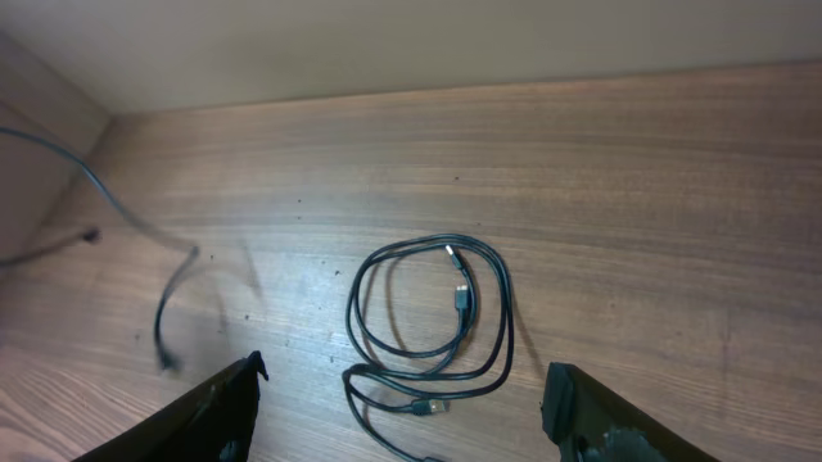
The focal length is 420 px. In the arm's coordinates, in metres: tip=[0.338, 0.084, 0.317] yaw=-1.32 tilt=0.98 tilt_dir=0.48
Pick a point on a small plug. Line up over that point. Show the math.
Small plug: pixel (424, 406)
Spot straight below the gripper: (523, 442)
Offset right in the picture ~ -0.091 m
Offset up in the picture ~ 0.033 m
Picture right, in the arm's axes = (cos(yaw), sin(yaw)) = (cos(-1.32), sin(-1.32)) = (0.248, -0.969)
Picture up, in the arm's axes = (-sin(yaw), cos(yaw)) = (0.969, 0.248)
Move = offset right * picture right + offset up * picture up = -0.091 * (0.248, -0.969) + 0.033 * (0.969, 0.248) = (0.009, 0.096) m
Target = tip + move = (0.338, 0.084) + (0.009, 0.096) = (0.347, 0.180) m
Length of the move = sqrt(0.009**2 + 0.096**2) = 0.096 m
Already lined up (within 0.02 m)? 0.096 >= 0.02, so no
